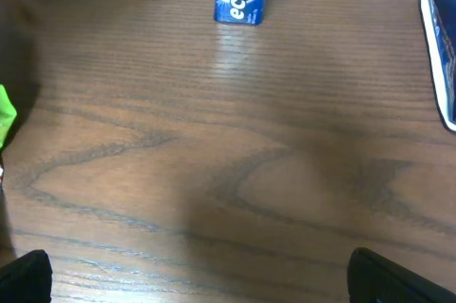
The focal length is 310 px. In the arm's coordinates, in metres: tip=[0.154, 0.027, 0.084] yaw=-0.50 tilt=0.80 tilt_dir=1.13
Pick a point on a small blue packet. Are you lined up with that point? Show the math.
Small blue packet: pixel (236, 8)
Spot straight below the gripper: (204, 276)
Offset right in the picture: about 0.027 m
Offset up in the picture: about 0.191 m
Picture right, in the arm's axes = (cos(yaw), sin(yaw)) = (cos(-0.50), sin(-0.50)) = (0.878, -0.479)
Picture up, in the arm's axes = (-sin(yaw), cos(yaw)) = (0.479, 0.878)
Move = offset right * picture right + offset up * picture up = 0.027 * (0.878, -0.479) + 0.191 * (0.479, 0.878) = (0.115, 0.155) m
Goal = tip + move = (0.154, 0.027) + (0.115, 0.155) = (0.269, 0.182) m
Length of the move = sqrt(0.115^2 + 0.155^2) = 0.193 m
Lined up (within 0.02 m)? 0.193 >= 0.02, so no
